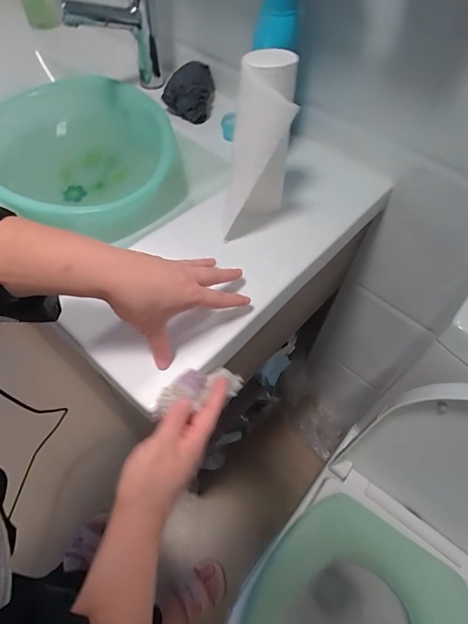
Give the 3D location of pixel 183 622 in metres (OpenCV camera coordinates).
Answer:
(-0.124, 0.764, 0.902)

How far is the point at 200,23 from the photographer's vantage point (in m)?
0.678

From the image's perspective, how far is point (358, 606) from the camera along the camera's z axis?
76.6 cm

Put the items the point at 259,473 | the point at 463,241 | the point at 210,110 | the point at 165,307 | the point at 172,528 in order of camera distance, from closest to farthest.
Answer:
1. the point at 165,307
2. the point at 463,241
3. the point at 210,110
4. the point at 172,528
5. the point at 259,473

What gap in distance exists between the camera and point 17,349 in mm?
1229

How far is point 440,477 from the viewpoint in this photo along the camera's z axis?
788mm

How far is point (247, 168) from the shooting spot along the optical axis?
1.454 ft

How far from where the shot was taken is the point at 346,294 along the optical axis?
2.749 ft

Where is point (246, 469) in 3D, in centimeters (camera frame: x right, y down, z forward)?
(4.1, 50.2, 116.5)

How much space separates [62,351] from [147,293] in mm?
1066

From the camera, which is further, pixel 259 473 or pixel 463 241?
pixel 259 473

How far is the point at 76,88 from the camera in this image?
0.737 m

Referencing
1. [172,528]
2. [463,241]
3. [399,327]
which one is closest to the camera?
[463,241]

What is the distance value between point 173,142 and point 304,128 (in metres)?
0.243

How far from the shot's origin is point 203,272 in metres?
0.386

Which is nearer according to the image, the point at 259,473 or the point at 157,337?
the point at 157,337

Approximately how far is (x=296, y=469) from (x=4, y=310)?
1047 millimetres

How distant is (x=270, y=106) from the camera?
0.388 meters

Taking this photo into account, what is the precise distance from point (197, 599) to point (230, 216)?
0.968 m

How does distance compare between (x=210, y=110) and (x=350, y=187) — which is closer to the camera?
(x=350, y=187)

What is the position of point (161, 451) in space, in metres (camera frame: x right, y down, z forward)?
(-0.063, 0.120, 0.315)

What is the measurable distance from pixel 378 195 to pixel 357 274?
0.225m

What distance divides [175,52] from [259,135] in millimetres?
457
